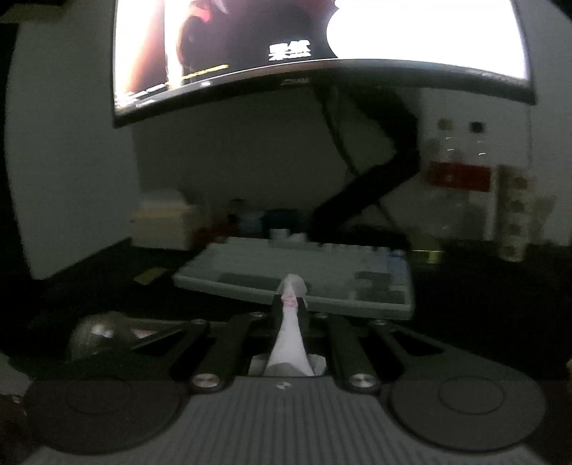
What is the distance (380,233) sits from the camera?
1.685ft

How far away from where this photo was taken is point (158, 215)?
495mm

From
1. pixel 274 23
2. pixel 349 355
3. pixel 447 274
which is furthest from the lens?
pixel 447 274

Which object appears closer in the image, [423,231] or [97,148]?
[423,231]

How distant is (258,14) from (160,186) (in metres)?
0.550

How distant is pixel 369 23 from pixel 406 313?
329 millimetres

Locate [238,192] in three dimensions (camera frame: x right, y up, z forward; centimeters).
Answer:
(-10.1, 10.7, 61.3)

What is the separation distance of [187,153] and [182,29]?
375 mm

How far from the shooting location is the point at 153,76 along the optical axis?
1.006 ft

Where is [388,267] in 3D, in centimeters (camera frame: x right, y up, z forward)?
(14.0, -3.7, 33.1)

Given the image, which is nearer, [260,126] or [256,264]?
[256,264]

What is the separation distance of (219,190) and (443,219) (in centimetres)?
51.1

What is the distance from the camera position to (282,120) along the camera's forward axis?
1.733 feet

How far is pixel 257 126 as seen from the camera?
0.549 metres

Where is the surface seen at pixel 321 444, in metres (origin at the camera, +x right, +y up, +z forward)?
(0.007, -0.037, 0.037)

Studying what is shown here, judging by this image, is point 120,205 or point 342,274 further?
point 120,205

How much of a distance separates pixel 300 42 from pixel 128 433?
0.341 metres

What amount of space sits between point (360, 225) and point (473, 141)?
11.75 inches

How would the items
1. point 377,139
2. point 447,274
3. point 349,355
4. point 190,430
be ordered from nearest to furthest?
1. point 190,430
2. point 349,355
3. point 447,274
4. point 377,139

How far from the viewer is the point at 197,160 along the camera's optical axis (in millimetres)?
622

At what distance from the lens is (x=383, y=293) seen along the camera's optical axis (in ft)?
0.943

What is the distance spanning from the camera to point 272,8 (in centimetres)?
23.6

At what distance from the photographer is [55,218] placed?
0.642 metres
